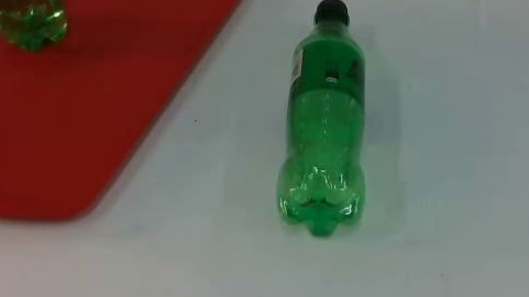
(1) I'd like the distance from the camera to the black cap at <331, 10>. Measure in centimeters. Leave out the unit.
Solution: 59.5
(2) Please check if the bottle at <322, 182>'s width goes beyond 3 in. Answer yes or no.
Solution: No
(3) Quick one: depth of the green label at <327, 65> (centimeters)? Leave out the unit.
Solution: 51.4
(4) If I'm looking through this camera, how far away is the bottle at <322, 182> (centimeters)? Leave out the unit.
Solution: 45.0
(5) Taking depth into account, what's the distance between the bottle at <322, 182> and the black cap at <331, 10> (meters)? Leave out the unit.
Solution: 0.213
